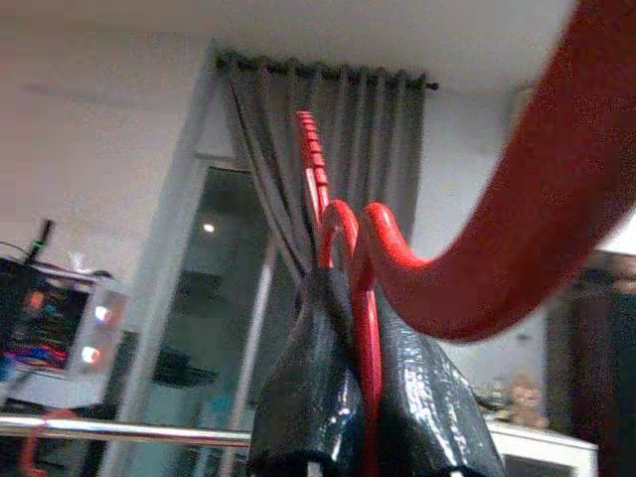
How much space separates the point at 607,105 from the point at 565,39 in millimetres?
10

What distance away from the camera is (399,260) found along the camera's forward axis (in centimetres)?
6.2

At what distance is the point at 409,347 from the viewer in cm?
6.5

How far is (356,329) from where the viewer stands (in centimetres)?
6.8

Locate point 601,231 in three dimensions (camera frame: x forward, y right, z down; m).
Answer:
(0.050, 0.036, -0.002)

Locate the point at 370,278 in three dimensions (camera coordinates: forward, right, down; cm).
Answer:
(7.1, 0.9, 0.6)

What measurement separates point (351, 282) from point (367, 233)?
0.52 inches

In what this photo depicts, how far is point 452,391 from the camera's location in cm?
6.2

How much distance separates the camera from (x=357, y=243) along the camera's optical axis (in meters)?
0.07

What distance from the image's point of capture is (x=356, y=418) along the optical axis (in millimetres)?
58

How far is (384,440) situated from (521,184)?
0.04 m

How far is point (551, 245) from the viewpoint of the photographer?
0.05 m

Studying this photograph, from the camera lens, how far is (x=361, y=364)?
6.4cm

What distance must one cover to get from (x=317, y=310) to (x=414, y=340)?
1.8 cm

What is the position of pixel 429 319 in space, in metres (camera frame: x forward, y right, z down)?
(0.056, 0.015, 0.010)

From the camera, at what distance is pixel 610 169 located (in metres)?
0.05
